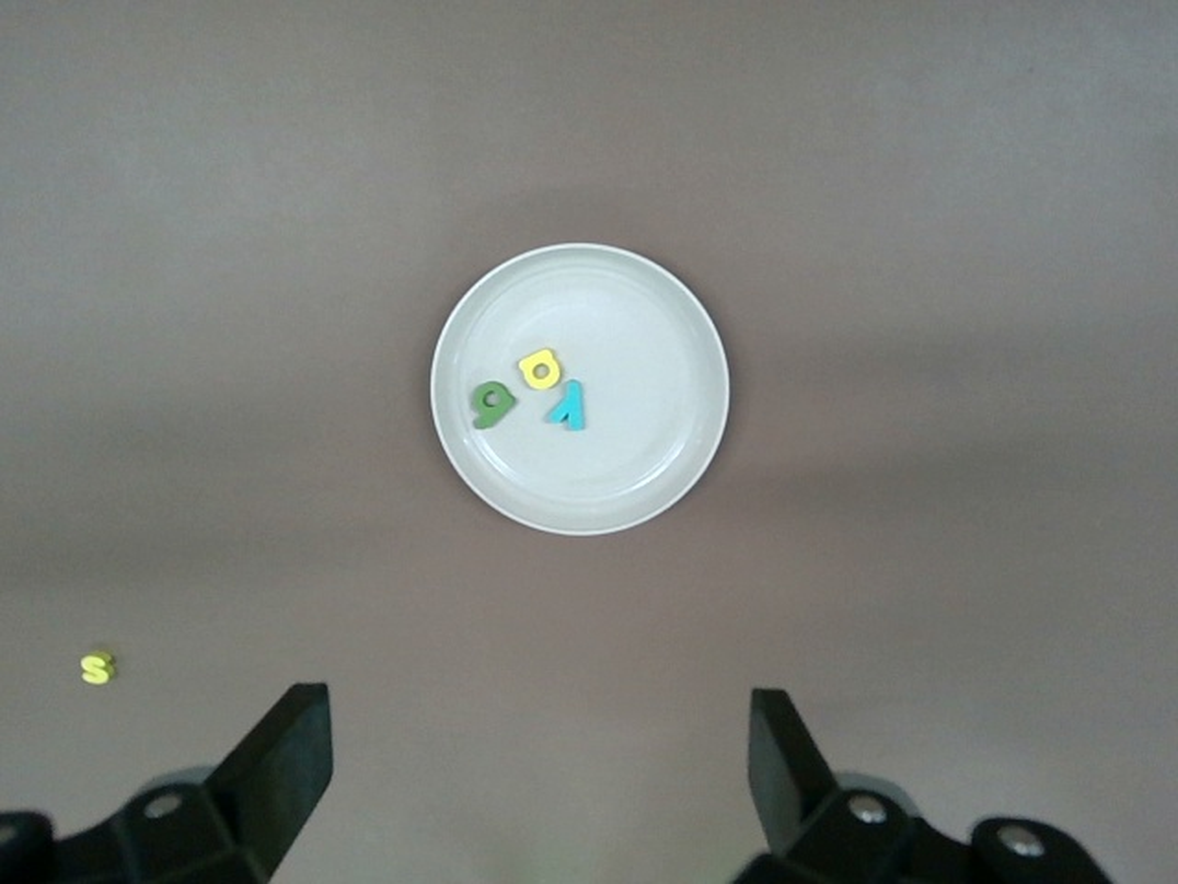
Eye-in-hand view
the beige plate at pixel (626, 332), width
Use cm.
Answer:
19.8cm
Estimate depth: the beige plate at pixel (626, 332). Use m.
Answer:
0.481m
